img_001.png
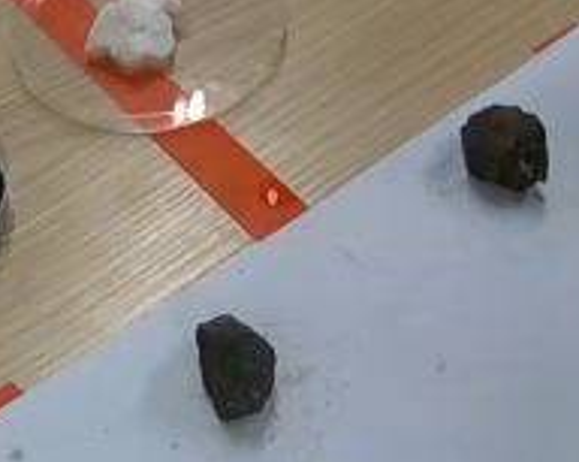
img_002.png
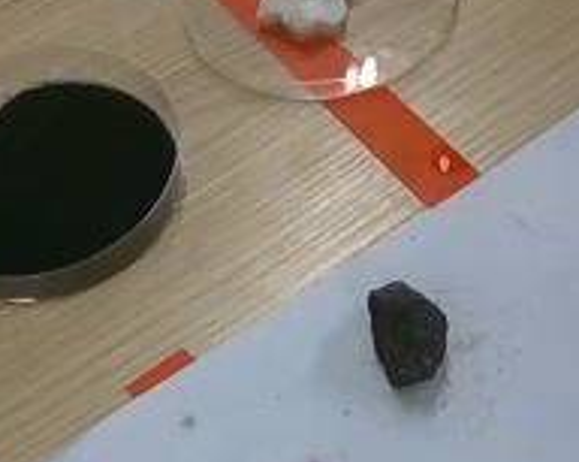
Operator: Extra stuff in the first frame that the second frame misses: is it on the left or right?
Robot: Right
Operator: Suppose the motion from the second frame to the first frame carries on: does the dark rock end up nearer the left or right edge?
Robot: Left
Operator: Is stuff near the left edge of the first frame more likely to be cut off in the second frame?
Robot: No
